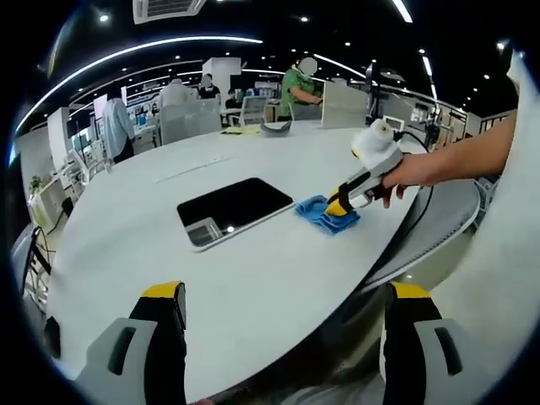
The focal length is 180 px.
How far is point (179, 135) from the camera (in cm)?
102.8
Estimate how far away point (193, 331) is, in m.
0.165
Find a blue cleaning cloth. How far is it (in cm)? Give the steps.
Position in the image: (314, 207)
Opposite edges: (303, 202), (350, 226)
Span in pixels = sqrt((350 - 303)^2 + (226 - 202)^2) = 53 px
Real span ≈ 10.7 cm
Depth = focal length * real span / span in pixels = 180 * 10.7 / 53 = 36.3 cm
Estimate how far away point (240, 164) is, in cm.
59.1
